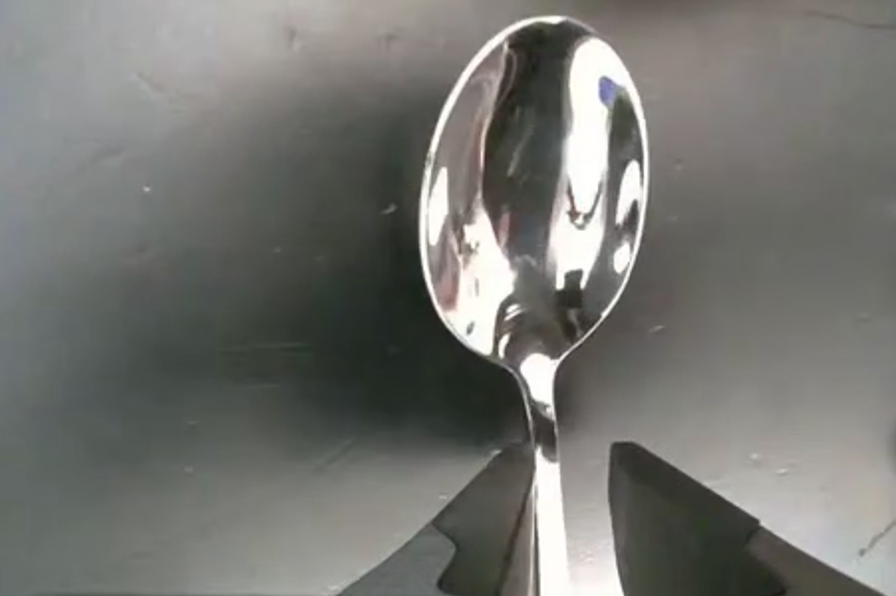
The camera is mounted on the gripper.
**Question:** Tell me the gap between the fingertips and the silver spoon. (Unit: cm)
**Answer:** about 4.9 centimeters

